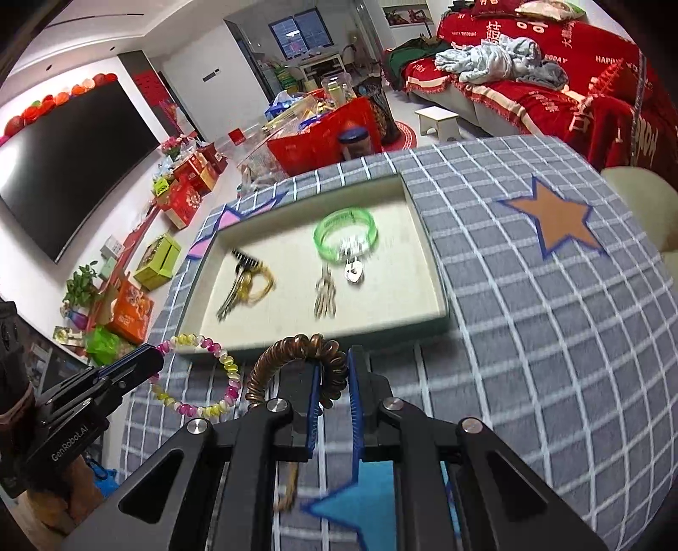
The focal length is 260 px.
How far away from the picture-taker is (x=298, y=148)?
0.675m

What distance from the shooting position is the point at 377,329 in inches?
7.52

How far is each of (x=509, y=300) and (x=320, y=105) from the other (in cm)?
103.6

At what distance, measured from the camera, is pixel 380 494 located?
0.143 m

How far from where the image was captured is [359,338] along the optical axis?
201 mm

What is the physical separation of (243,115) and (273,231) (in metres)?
4.712

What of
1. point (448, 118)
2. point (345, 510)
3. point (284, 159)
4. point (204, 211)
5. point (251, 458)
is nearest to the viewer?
point (251, 458)

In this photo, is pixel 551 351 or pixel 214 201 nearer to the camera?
pixel 551 351

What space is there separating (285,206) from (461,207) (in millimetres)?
231

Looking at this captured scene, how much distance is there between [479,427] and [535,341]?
15.8cm

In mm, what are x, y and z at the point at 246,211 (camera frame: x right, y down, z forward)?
(-159, -146, 455)

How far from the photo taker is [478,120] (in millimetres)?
1092

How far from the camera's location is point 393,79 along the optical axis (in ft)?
6.201

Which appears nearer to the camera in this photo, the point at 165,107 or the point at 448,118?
the point at 448,118

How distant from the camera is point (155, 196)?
2.127m

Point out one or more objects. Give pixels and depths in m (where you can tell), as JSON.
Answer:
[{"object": "brown coil bracelet", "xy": [271, 360]}, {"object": "tray", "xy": [402, 258], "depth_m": 0.261}, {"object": "bead bracelet", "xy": [212, 354]}]

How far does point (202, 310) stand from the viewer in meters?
0.320

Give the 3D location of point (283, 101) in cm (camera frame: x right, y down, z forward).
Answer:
(-21.0, -81.4, 89.7)
